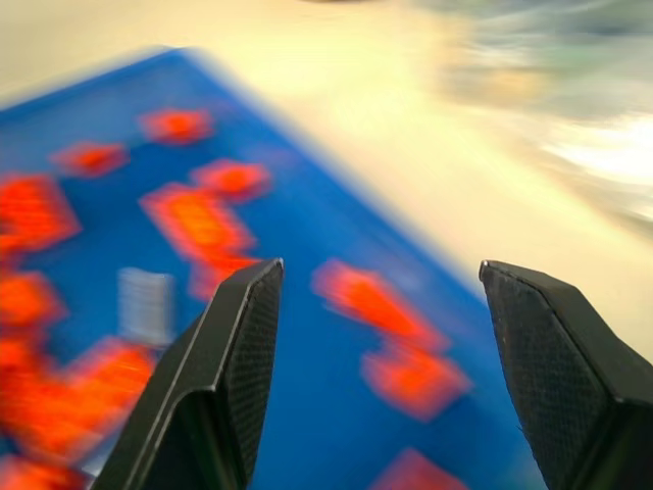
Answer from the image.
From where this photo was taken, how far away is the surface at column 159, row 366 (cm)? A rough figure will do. 6
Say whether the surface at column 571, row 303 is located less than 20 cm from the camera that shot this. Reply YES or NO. YES.
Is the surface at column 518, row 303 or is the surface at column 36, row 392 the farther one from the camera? surface at column 36, row 392
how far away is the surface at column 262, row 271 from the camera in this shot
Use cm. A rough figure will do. 9
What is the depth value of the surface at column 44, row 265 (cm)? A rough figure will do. 24
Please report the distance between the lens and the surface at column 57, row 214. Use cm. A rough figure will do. 26
